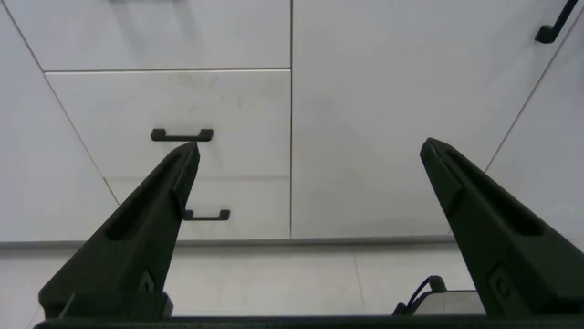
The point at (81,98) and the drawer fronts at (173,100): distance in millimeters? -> 147 mm
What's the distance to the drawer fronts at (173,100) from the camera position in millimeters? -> 479 mm
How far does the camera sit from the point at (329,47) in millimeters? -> 430 mm
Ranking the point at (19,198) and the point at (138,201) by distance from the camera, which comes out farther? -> The point at (19,198)
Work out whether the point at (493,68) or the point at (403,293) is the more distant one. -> The point at (403,293)
